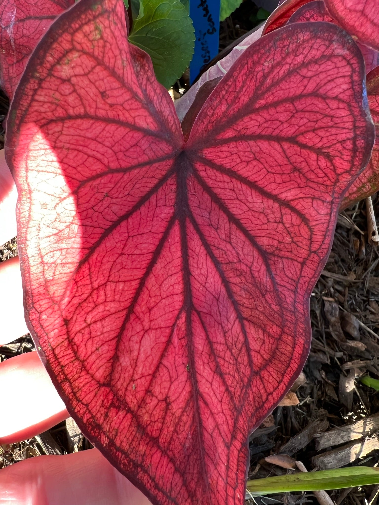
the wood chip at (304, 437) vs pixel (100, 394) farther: wood chip at (304, 437)
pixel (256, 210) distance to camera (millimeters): 146
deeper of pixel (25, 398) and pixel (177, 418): pixel (25, 398)
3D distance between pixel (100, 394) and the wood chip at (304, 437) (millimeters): 110
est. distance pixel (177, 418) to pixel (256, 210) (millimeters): 54
